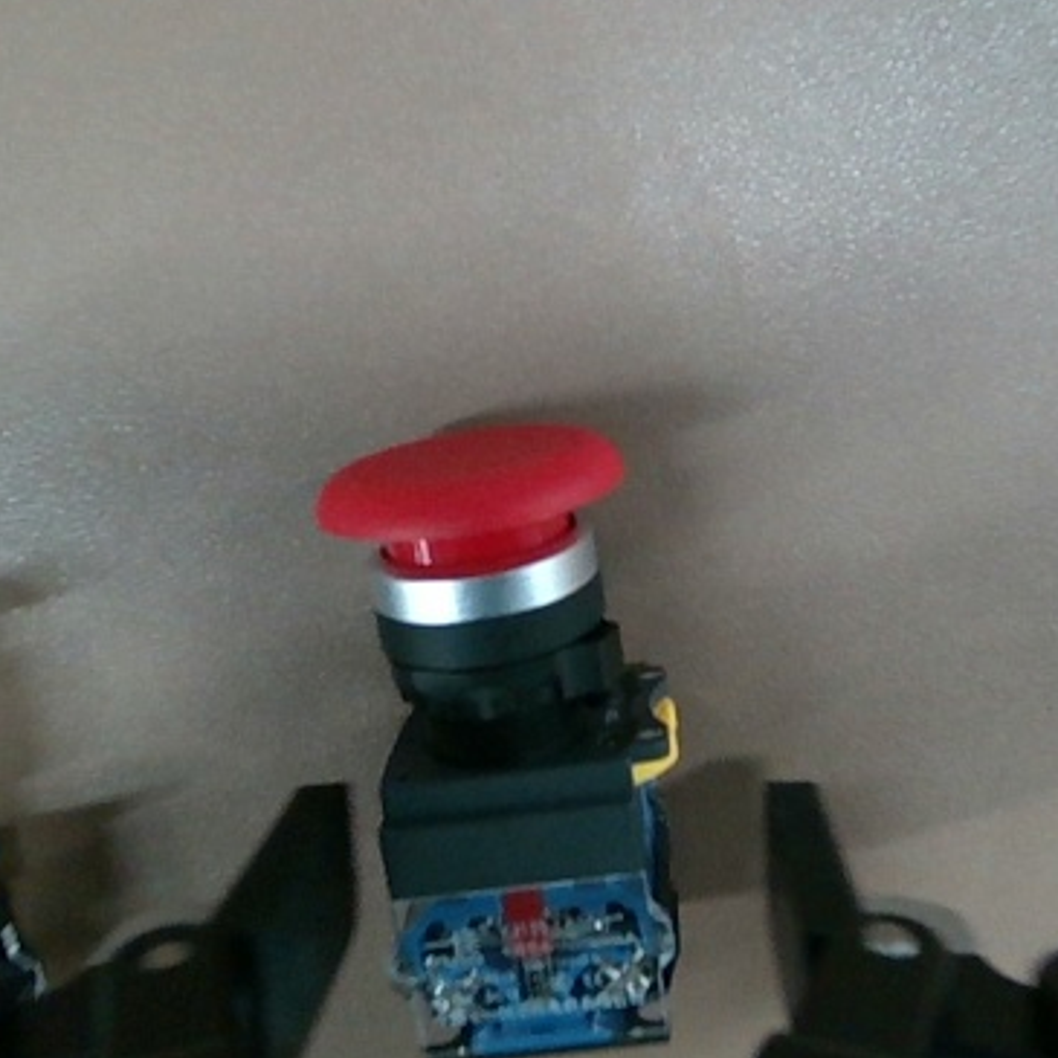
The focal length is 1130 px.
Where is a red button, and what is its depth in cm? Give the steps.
Position in the image: (459, 500)
Edges: (317, 519), (616, 486)
Size in pixels = sqrt((616 - 317)**2 + (519 - 486)**2) = 301 px
Real size ~ 3.7 cm
Depth = focal length * real size / size in pixels = 1130 * 3.7 / 301 = 13.9 cm
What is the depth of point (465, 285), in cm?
16.1
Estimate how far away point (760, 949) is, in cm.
17.4
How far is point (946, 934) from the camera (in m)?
0.17
